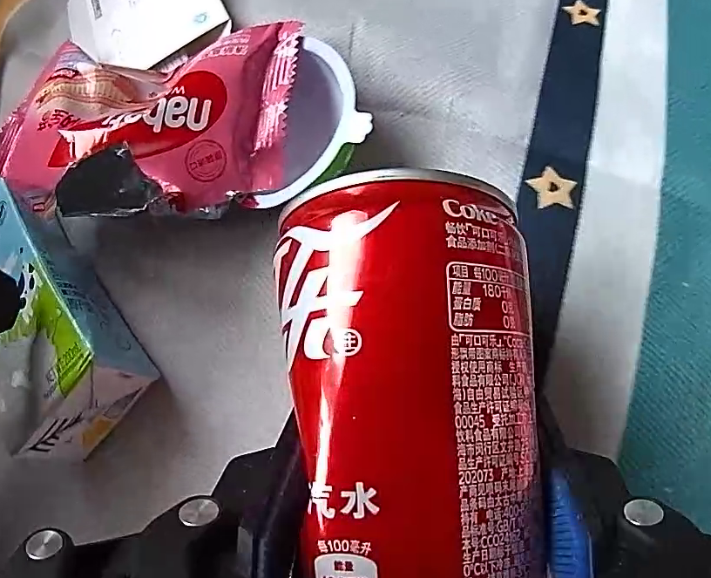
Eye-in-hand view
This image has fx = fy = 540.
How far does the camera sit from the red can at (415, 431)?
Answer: ~83 mm
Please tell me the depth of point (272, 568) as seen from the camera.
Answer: ~75 mm
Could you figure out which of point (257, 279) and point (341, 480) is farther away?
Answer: point (257, 279)
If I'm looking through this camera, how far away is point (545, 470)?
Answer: ~94 mm
